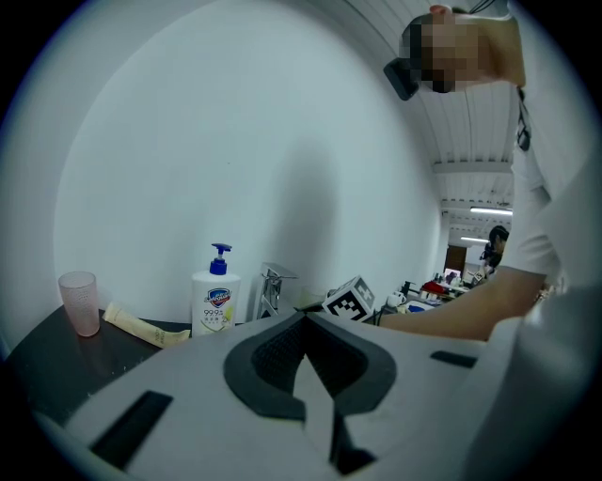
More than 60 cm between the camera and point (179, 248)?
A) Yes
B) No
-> B) No
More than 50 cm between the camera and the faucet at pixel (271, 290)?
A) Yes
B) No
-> B) No
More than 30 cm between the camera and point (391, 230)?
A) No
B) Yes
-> B) Yes
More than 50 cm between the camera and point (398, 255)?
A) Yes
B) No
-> A) Yes
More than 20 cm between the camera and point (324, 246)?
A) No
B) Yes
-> B) Yes
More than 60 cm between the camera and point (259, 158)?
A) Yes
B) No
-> B) No
